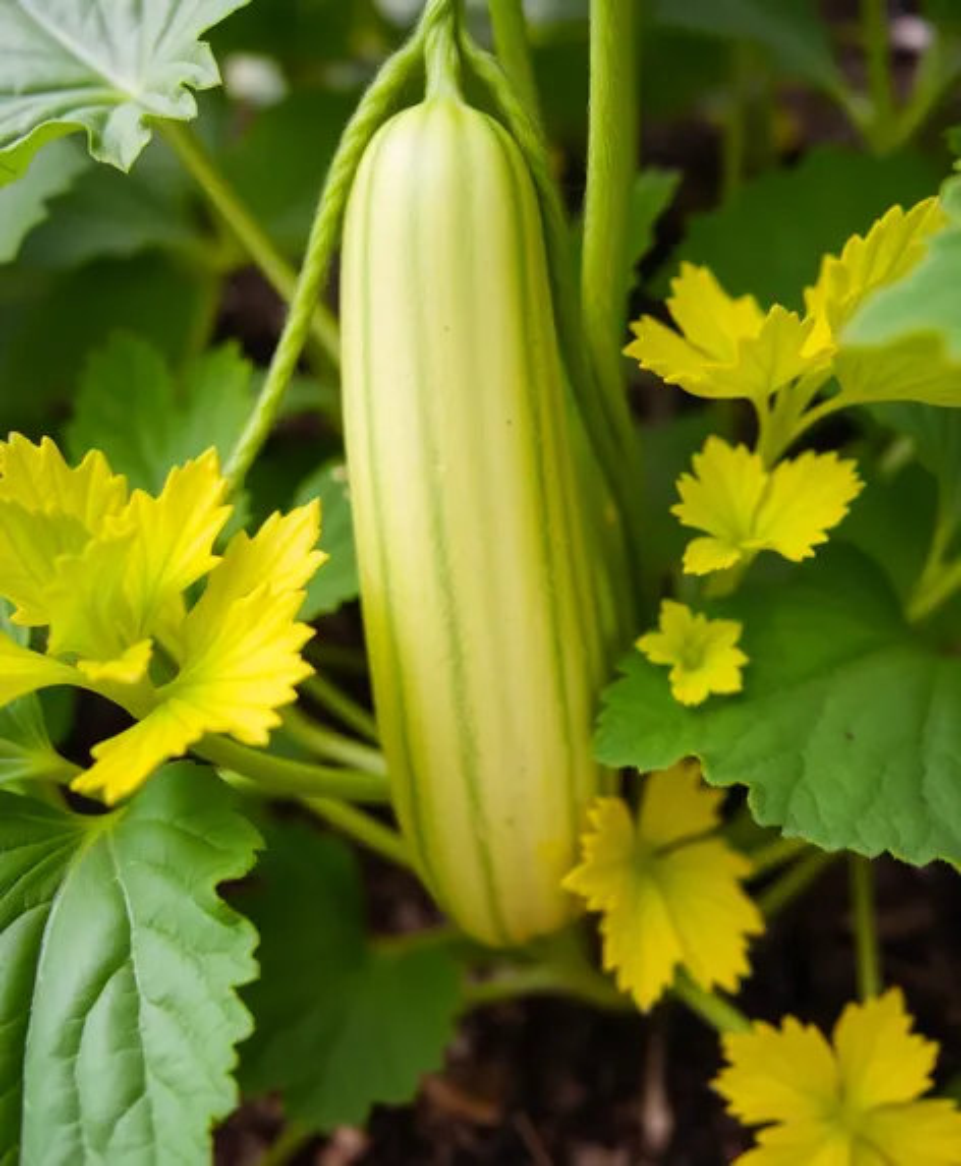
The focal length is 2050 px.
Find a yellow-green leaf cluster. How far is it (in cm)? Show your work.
Position in the image: (788, 336)
Edges: (642, 365), (943, 226)
Size in the image = sqrt((943 - 642)^2 + (365 - 226)^2) = 332 px
Physical size ≈ 7.5 cm
Depth = focal length * physical size / size in the image = 2050 * 7.5 / 332 = 46.3 cm
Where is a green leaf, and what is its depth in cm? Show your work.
Position in the image: (336, 992)
Edges: (290, 827), (365, 1120)
Size in the image = sqrt((365 - 290)^2 + (1120 - 827)^2) = 302 px
Physical size ≈ 8.9 cm
Depth = focal length * physical size / size in the image = 2050 * 8.9 / 302 = 60.4 cm
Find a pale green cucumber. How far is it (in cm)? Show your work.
Position in the image: (471, 517)
Edges: (428, 102), (507, 939)
Size in the image = sqrt((507 - 428)^2 + (939 - 102)^2) = 841 px
Physical size ≈ 19.6 cm
Depth = focal length * physical size / size in the image = 2050 * 19.6 / 841 = 47.8 cm
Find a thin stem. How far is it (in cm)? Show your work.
Position in the image: (567, 314)
Edges: (465, 33), (640, 591)
Size in the image = sqrt((640 - 465)^2 + (591 - 33)^2) = 585 px
Physical size ≈ 14.0 cm
Depth = focal length * physical size / size in the image = 2050 * 14.0 / 585 = 49.1 cm
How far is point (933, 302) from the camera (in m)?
0.385
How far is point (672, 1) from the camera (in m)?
0.693
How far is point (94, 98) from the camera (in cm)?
51.1
